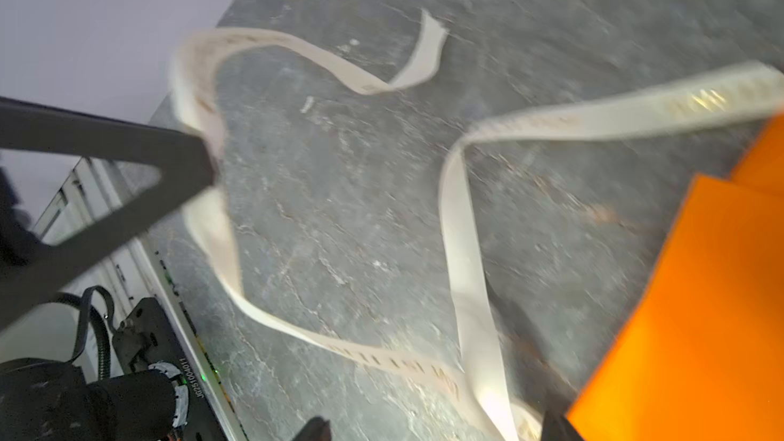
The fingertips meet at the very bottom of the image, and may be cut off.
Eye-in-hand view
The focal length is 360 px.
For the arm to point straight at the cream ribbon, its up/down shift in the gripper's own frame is 60mm up.
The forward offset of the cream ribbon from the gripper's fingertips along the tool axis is 172mm.
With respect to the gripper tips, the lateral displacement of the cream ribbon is 195mm right.
